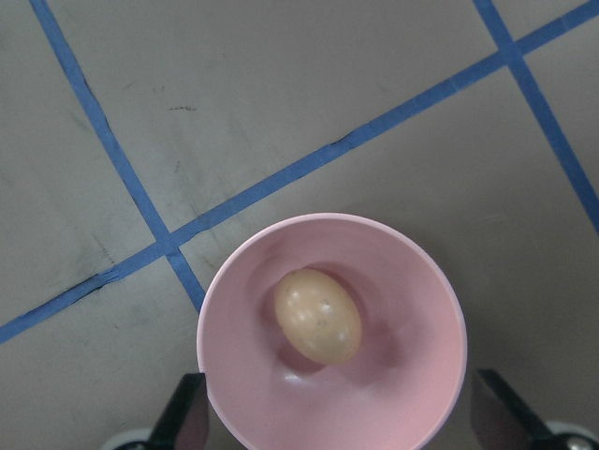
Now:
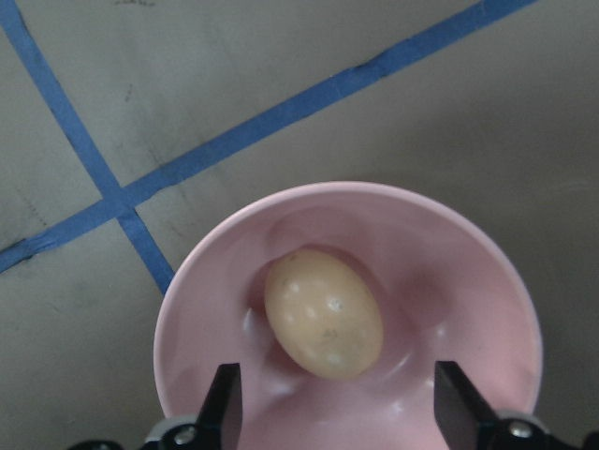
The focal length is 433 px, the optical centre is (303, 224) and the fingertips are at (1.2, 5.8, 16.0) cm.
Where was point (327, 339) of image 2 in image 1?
[321, 331]
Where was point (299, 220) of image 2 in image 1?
[295, 246]
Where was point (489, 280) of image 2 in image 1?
[427, 282]
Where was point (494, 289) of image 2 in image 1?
[432, 288]
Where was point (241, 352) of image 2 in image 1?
[258, 353]
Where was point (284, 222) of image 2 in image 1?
[285, 247]
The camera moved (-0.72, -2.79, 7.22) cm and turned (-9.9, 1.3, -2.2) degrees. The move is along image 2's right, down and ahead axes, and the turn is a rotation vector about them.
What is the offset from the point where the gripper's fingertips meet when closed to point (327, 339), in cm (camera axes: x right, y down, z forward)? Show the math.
Same point in image 1: (321, 331)
Lens distortion: small
Without the rotation = (321, 331) rotated by (9.9, -1.3, 2.2) degrees = (308, 255)
Parallax in y = 255 - 339 = -84 px
Pixels from centre = 255 - 224 = 31 px
Depth = (focal length * move down - pixels from centre * move ahead) / parallax = (433 * (-2.79) - 31 * 7.22) / (-84) = (-1208.07 - 223.82) / (-84) = -1431.89 / (-84) = 17.0 cm
Right of the camera = (x - centre x) * depth / focal length = (327 - 303) * 17.0 / 433 = 0.9 cm
Down from the camera = (y - centre y) * depth / focal length = (339 - 224) * 17.0 / 433 = 4.5 cm
From the fingertips = (right, down, depth) - fingertips = (0.9, 4.5, 17.0) - (1.2, 5.8, 16.0) = (-0.3, -1.3, 1.0) cm
Would the fingertips close on that exact spot? maybe
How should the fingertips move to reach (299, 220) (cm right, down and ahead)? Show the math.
Same point in image 1: (295, 246)
Lens distortion: small
Without the rotation = (295, 246) rotated by (9.9, -1.3, 2.2) degrees = (286, 170)
Parallax in y = 170 - 220 = -50 px
Pixels from centre = 170 - 224 = -54 px
Depth = (focal length * move down - pixels from centre * move ahead) / parallax = (433 * (-2.79) - (-54) * 7.22) / (-50) = (-1208.07 - (-389.88)) / (-50) = -818.19 / (-50) = 16.4 cm
Right of the camera = (x - centre x) * depth / focal length = (299 - 303) * 16.4 / 433 = -0.2 cm
Down from the camera = (y - centre y) * depth / focal length = (220 - 224) * 16.4 / 433 = -0.2 cm
From the fingertips = (right, down, depth) - fingertips = (-0.2, -0.2, 16.4) - (1.2, 5.8, 16.0) = (-1.4, -6.0, 0.4) cm
Would the fingertips close on that exact spot? no
